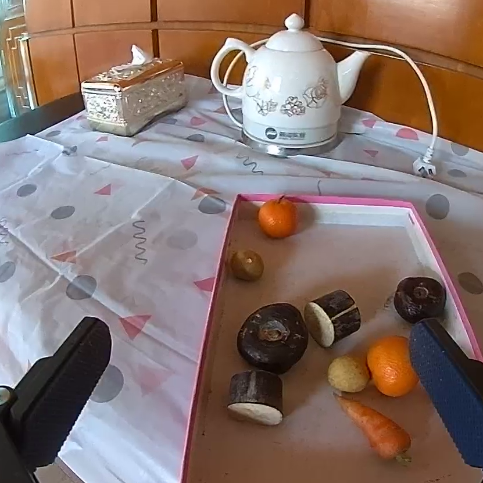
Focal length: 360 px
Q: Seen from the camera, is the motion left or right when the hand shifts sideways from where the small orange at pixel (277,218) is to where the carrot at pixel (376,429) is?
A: right
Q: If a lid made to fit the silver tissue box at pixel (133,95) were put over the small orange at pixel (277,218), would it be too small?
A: no
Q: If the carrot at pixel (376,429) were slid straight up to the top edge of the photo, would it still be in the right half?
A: yes
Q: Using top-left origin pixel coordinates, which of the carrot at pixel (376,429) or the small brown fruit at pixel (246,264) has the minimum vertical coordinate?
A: the small brown fruit
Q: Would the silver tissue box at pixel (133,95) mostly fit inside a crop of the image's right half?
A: no
